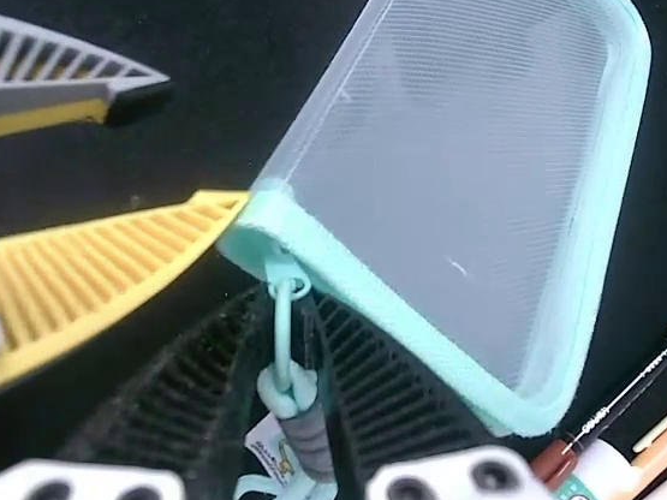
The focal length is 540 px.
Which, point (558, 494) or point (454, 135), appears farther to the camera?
point (558, 494)

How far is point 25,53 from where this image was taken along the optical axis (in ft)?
0.380

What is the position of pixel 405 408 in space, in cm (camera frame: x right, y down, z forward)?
(1.0, 2.2, 7.6)

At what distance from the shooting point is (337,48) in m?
0.239

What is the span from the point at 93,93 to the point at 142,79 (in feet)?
0.039

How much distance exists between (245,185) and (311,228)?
123mm

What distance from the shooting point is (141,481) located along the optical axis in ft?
0.202

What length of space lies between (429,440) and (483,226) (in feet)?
0.394

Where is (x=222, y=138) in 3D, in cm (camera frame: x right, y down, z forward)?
(-4.7, -4.7, 22.9)

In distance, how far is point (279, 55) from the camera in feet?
0.768

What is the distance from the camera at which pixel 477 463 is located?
6.6cm

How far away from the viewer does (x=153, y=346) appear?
0.725ft

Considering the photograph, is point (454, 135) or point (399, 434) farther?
point (454, 135)

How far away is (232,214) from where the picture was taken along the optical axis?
0.114 m

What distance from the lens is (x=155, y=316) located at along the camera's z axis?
0.728ft

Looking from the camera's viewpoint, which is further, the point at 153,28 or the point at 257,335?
the point at 153,28

